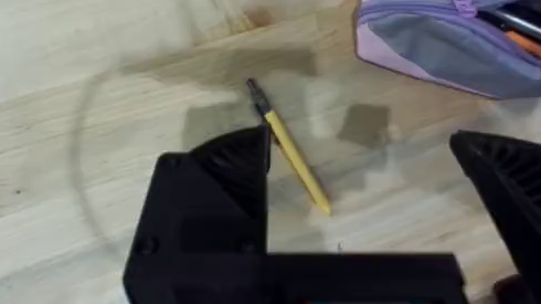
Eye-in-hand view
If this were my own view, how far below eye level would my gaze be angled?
approx. 79°
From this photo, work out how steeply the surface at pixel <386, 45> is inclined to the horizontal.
approx. 69°
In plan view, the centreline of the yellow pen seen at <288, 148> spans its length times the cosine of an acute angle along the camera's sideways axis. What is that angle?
approx. 59°
